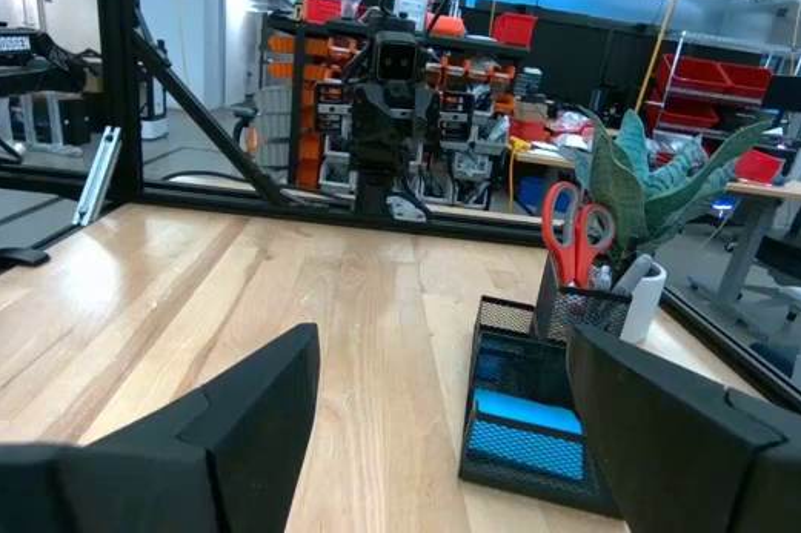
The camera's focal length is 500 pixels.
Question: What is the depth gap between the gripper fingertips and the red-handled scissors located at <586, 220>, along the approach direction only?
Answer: 32.4cm

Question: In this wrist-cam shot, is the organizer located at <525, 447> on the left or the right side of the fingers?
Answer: right

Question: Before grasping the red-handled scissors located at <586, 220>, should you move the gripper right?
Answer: yep

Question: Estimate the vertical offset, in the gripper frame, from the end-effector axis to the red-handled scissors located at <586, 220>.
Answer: 6.5cm down

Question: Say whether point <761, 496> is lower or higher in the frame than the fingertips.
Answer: lower

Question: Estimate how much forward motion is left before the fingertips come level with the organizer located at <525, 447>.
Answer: 16.6cm

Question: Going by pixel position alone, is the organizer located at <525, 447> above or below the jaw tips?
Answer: below

